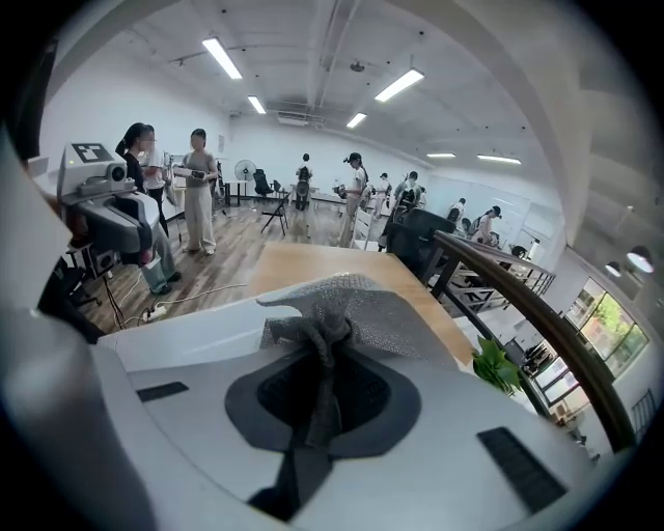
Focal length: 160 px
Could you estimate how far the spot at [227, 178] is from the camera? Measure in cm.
452.2

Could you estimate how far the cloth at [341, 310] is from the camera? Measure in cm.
9.0

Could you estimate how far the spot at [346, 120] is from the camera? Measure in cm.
402.8

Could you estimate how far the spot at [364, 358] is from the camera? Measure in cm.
7.3

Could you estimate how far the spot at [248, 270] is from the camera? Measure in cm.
180.6

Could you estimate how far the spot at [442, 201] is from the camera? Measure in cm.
474.4

